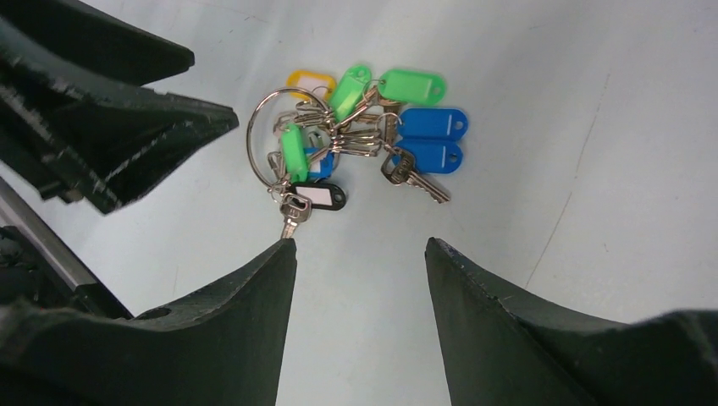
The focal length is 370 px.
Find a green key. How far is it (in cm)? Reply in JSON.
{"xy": [410, 86], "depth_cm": 25.3}
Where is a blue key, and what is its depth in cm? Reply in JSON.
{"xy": [427, 123], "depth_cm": 24.6}
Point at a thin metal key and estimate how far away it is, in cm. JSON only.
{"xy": [295, 209], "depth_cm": 28.5}
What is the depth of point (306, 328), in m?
0.279
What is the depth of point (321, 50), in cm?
29.1
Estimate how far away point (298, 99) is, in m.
0.296
